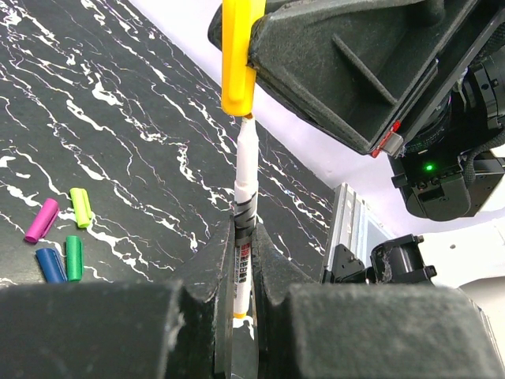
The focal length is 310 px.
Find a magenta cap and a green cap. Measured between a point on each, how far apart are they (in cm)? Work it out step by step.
Magenta cap: pixel (46, 217), depth ≈ 27.7 cm
Green cap: pixel (74, 244), depth ≈ 28.0 cm
Offset across the image ≈ 3.5 cm
Depth offset = 28.0 - 27.7 = 0.3 cm
Distance = √(offset across the image² + depth offset²) = √(3.5² + 0.3²) = 3.5 cm
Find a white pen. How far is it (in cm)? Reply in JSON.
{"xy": [248, 144], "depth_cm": 11.6}
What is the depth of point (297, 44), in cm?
9.7
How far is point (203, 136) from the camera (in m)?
0.494
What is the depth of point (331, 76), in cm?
11.7
